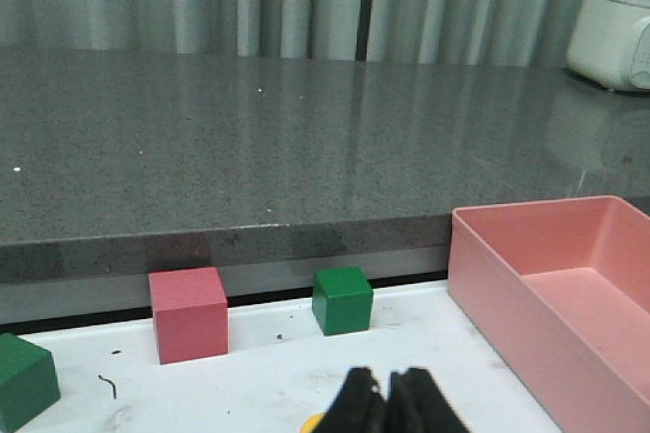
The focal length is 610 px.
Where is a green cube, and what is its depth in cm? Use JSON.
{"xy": [25, 378], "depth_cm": 46.6}
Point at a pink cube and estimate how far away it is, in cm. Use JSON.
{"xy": [189, 303], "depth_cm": 53.9}
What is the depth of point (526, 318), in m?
0.56
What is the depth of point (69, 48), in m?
1.04
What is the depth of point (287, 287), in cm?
65.4
